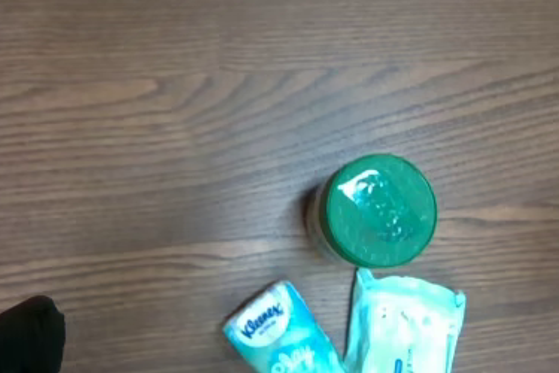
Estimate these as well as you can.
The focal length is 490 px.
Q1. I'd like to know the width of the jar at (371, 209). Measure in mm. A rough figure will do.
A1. 66

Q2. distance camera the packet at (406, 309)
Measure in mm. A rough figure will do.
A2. 325

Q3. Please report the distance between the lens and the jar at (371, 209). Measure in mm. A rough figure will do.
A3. 270

